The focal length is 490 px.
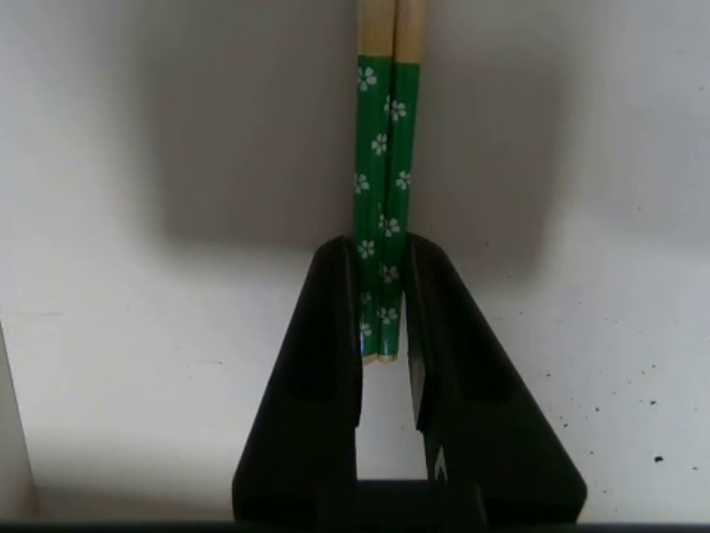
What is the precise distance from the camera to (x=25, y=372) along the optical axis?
14.9cm

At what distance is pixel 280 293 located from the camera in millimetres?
138

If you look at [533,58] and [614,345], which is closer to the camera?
[533,58]

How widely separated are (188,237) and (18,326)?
2.55 inches

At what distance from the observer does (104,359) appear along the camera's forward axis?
0.480ft

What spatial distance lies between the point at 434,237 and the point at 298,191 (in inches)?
1.48

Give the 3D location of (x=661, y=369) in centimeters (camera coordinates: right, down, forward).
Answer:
(9.1, 3.1, 14.5)

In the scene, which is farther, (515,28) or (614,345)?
(614,345)

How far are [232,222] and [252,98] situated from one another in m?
0.03

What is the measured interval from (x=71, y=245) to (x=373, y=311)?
3.34 inches

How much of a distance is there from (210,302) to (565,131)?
0.342ft

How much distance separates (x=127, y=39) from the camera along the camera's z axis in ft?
0.35

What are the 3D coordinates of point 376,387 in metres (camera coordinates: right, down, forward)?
(0.006, 0.036, 0.146)

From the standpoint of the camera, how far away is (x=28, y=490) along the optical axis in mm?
167

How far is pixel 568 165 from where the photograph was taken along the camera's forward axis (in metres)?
0.12

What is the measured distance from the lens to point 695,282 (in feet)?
0.43

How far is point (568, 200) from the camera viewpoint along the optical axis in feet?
0.40

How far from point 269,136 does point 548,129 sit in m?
0.07

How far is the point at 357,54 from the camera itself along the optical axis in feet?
0.37

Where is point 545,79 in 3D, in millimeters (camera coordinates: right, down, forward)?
(43, -42, 109)
